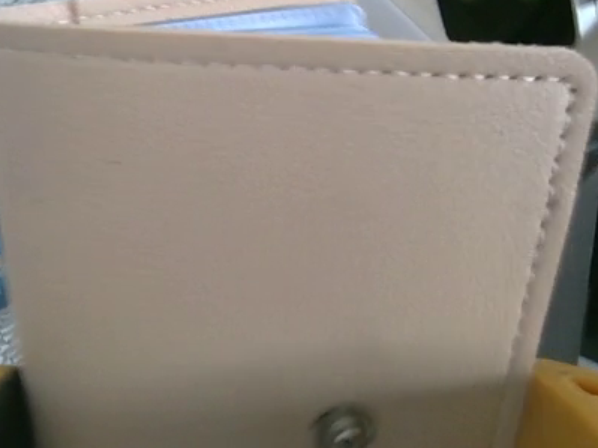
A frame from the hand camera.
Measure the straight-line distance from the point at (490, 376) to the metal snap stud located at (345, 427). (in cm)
Roughly 2.1 centimetres.
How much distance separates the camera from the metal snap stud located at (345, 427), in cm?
Roughly 8.3 centimetres.
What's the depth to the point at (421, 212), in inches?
Roughly 2.8 inches.
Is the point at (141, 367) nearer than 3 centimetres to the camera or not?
No.
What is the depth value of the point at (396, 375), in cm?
Roughly 8.0 centimetres.
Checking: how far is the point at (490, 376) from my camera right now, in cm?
Roughly 8.3 centimetres.
